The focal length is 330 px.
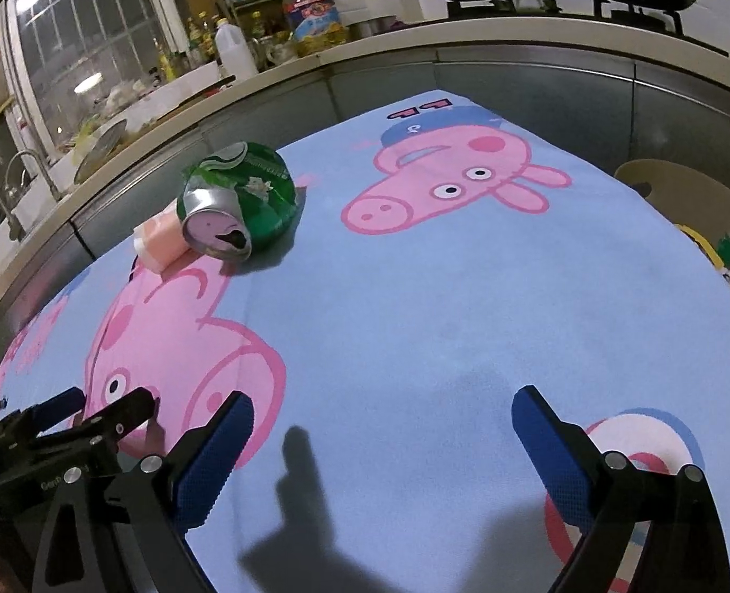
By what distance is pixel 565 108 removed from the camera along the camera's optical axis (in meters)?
0.367

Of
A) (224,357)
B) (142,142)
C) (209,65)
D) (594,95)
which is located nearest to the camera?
(224,357)

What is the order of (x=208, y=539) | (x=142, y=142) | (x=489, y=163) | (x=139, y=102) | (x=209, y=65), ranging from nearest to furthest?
(x=208, y=539) → (x=489, y=163) → (x=142, y=142) → (x=139, y=102) → (x=209, y=65)

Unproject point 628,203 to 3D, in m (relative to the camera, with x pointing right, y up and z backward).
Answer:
(0.164, 0.060, -0.149)

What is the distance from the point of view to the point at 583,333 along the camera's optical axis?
115 mm

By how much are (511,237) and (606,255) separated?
0.055 metres

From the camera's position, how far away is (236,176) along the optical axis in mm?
209

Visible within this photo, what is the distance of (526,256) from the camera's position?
15.2 cm

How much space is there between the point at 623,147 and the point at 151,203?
914 millimetres

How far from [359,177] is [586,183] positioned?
175 millimetres

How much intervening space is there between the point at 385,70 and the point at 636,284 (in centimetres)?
69.0

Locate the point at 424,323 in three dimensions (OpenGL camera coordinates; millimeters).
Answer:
(26, -12, -144)

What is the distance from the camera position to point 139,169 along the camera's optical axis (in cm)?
56.5

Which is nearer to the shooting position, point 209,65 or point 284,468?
point 284,468

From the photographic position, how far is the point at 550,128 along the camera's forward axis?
412mm

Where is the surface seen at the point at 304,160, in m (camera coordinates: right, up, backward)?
(-0.066, 0.146, -0.325)

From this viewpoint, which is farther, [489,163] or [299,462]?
[489,163]

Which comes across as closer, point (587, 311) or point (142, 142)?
point (587, 311)

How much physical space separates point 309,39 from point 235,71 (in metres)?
0.255

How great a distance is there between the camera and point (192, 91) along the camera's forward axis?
2.842 feet

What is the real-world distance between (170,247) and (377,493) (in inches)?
9.35

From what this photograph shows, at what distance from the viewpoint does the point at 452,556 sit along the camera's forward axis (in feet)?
0.261

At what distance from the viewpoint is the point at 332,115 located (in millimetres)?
813
